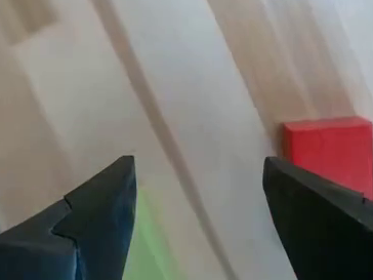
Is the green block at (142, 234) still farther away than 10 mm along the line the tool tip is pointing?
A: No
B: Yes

B

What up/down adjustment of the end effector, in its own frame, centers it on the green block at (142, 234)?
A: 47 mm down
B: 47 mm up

A

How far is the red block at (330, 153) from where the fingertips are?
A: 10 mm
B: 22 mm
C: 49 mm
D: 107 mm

C

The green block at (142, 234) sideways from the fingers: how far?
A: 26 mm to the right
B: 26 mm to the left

B

